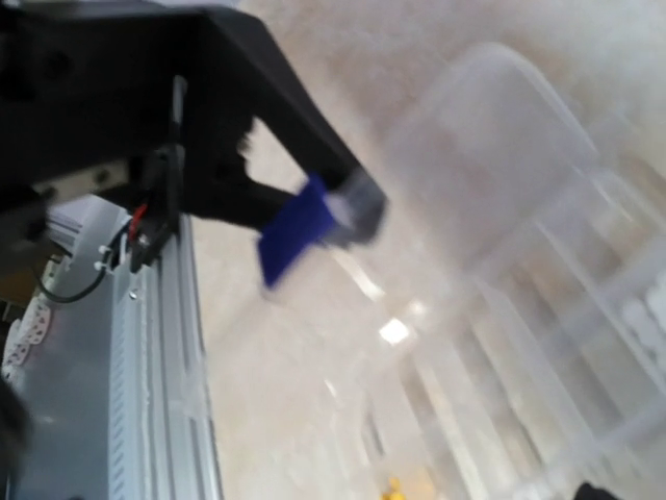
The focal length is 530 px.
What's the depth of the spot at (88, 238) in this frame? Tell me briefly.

The distance between the lens and the spot at (88, 238) is 671 mm.

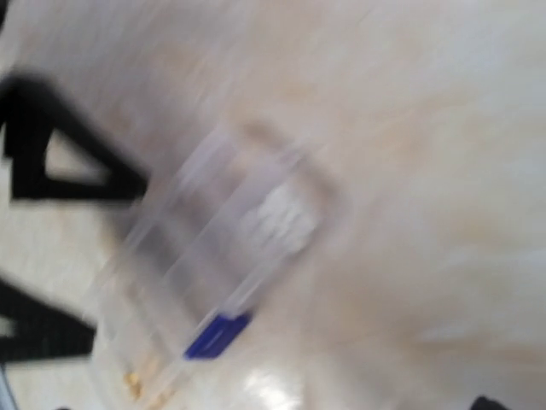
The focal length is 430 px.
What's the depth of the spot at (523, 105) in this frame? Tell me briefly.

The distance between the lens and the spot at (523, 105) is 147 mm.

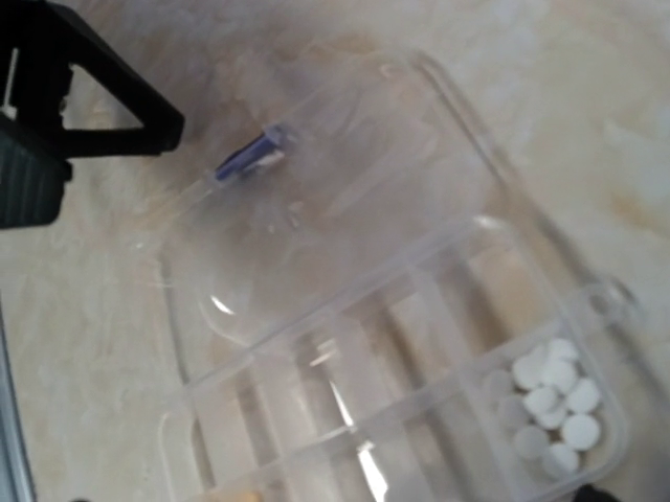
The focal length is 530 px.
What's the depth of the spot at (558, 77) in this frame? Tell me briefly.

The distance between the lens and the spot at (558, 77) is 143 mm.

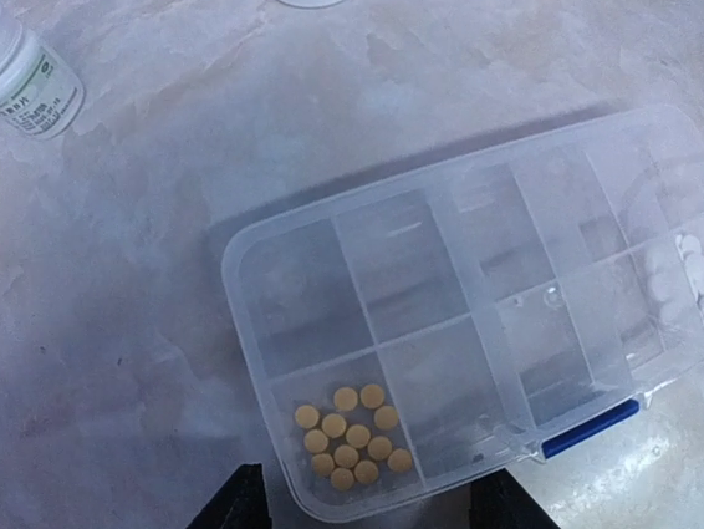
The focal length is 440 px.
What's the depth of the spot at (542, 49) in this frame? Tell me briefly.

The distance between the lens and the spot at (542, 49) is 124 mm.

